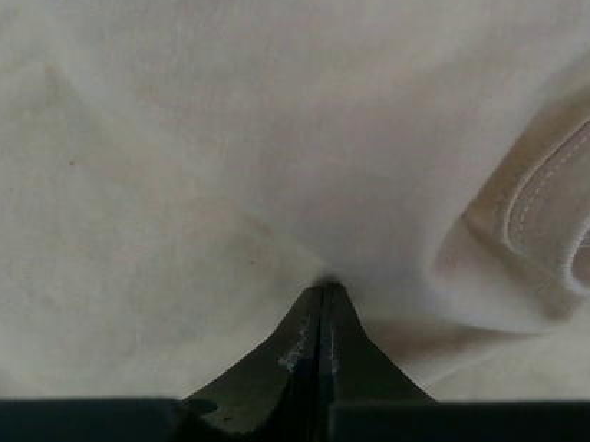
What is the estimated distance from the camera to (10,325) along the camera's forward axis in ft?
0.53

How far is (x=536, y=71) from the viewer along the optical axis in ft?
0.39

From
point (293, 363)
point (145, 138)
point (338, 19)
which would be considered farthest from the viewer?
point (145, 138)

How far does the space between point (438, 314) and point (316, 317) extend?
0.04 m

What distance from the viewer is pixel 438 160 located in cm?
12.8

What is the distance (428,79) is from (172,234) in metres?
0.07

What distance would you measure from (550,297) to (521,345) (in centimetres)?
1.8

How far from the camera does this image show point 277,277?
15.0cm

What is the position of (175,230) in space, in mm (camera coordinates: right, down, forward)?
(-30, 2, 148)

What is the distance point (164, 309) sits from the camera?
0.16 m

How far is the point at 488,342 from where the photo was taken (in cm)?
15.2

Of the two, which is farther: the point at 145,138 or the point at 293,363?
the point at 145,138

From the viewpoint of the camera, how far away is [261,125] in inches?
5.05

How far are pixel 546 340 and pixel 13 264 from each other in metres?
0.14

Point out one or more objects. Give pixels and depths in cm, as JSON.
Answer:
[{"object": "cloth", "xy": [243, 65], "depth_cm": 12.3}]

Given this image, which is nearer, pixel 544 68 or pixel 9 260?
pixel 544 68

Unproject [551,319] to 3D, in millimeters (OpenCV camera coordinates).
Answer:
(67, 26, 142)

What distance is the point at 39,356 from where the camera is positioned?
16.6 cm
